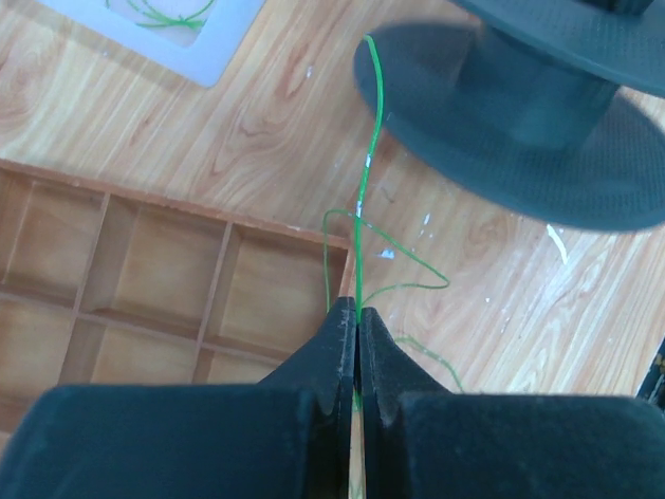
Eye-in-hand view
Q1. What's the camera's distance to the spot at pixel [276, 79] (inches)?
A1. Roughly 14.6 in

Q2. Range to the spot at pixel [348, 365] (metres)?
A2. Roughly 0.093 m

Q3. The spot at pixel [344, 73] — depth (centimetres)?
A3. Roughly 37.2 cm

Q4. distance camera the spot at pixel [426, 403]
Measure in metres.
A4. Roughly 0.034 m

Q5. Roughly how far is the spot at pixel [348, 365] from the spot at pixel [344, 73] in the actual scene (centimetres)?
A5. Roughly 32.4 cm

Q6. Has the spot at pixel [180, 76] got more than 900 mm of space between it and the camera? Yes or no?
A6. No

